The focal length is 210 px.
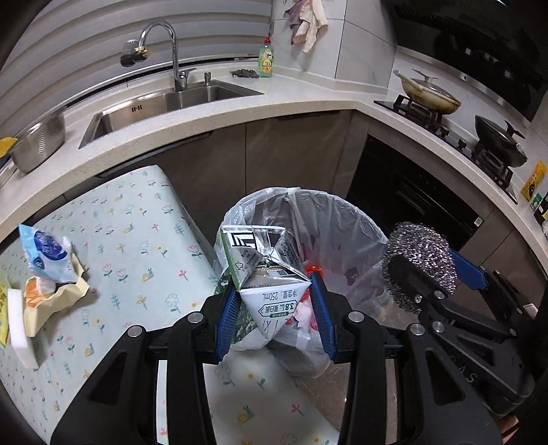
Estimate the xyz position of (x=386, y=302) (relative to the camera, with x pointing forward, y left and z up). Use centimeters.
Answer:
(22.1, -13.9, -9.9)

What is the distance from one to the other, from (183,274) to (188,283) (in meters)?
0.015

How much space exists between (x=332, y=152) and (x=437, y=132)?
494 mm

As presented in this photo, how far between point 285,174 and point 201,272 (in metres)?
0.596

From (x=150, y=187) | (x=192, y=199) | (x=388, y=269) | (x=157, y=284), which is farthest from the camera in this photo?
(x=192, y=199)

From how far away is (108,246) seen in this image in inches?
9.52

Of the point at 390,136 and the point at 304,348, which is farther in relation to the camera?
the point at 390,136

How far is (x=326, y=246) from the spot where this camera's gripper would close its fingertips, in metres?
0.305

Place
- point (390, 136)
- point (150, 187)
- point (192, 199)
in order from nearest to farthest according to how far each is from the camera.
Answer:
point (150, 187)
point (192, 199)
point (390, 136)

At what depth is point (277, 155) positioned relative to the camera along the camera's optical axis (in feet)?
2.215

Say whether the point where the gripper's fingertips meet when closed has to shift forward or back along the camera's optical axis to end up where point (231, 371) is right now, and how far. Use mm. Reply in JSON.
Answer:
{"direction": "forward", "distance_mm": 32}

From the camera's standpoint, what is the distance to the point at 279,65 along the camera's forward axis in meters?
0.927

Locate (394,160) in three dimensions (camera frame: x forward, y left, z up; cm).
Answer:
(71.6, -47.3, 24.5)

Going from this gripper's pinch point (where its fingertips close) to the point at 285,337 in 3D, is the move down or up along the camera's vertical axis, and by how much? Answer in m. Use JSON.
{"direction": "down", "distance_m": 0.081}

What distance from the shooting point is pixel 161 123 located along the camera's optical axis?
39.5 cm

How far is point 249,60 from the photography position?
35.66 inches

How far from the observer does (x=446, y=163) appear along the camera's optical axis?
53.0 centimetres

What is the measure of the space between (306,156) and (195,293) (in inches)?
26.71

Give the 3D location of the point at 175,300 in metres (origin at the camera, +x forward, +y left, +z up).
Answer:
(0.207, 0.111, -0.088)

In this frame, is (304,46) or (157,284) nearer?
(157,284)

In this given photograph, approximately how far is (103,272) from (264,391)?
25.0 cm

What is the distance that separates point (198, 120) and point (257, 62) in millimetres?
827

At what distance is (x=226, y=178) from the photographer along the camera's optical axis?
60.3 centimetres

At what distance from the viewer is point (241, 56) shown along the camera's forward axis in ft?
2.852

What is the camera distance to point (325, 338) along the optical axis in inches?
3.02

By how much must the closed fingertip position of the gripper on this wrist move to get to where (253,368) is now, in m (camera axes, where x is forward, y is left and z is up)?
(0.036, 0.020, -0.106)

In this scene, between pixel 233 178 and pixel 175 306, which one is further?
pixel 233 178
